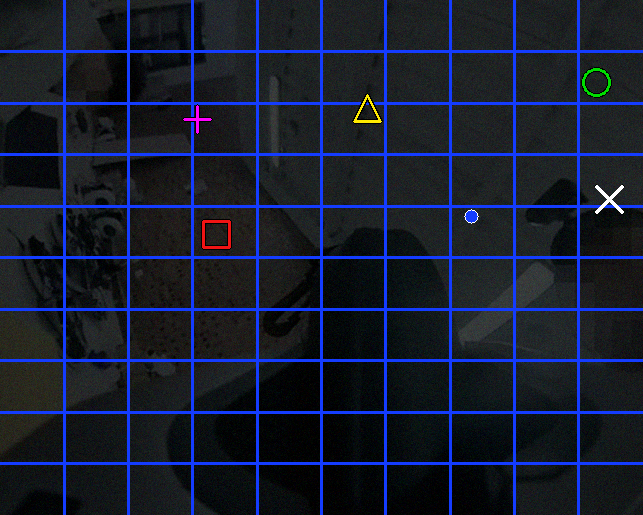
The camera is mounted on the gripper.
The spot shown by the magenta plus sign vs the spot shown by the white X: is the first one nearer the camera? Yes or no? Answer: no
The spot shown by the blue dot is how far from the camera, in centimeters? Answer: approx. 156 cm
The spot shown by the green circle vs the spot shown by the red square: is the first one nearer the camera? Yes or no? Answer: yes
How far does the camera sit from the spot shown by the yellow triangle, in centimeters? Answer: approx. 208 cm
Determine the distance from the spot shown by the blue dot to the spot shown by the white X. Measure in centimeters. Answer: approx. 97 cm
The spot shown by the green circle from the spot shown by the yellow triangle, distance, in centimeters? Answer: approx. 190 cm
